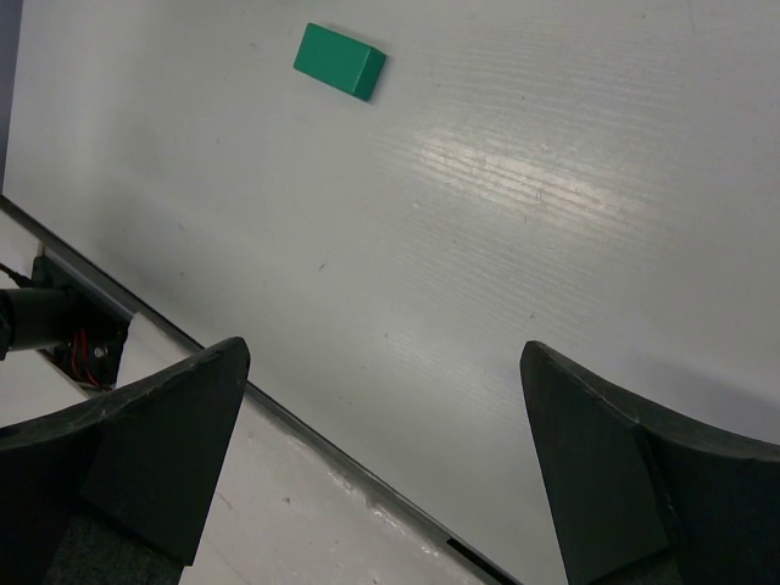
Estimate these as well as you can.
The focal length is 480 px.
the green block_width (m) = 0.03
